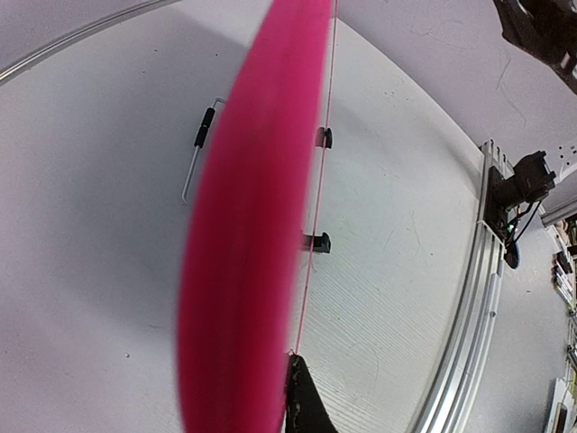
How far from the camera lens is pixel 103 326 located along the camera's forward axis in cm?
23.4

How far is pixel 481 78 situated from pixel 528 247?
429 millimetres

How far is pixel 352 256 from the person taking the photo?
37.1 cm

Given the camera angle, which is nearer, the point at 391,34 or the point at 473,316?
the point at 473,316

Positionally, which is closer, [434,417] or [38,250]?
[38,250]

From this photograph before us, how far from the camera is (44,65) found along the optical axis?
307mm

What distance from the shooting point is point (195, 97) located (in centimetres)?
37.8

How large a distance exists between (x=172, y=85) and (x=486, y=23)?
653mm

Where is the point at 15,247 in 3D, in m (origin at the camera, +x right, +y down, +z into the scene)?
(-0.261, 0.036, 0.222)

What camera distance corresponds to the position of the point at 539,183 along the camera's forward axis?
0.441 metres

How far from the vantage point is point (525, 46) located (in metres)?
0.179

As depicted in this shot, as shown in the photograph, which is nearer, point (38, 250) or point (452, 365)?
point (38, 250)

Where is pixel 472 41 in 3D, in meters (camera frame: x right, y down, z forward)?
(0.435, -0.384, 0.527)

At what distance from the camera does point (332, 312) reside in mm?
329

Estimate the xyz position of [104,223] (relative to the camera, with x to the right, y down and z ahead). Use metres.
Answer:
(-0.176, 0.012, 0.271)

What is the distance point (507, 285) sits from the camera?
0.485 meters

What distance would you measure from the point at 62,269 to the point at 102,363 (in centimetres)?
9.6

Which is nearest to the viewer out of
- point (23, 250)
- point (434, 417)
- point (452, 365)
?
point (23, 250)

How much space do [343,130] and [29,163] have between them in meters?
0.433

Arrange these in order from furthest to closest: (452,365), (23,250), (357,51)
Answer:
(357,51)
(452,365)
(23,250)

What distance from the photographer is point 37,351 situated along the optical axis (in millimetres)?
197

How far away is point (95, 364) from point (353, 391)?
26.9cm

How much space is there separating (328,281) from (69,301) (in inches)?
10.83
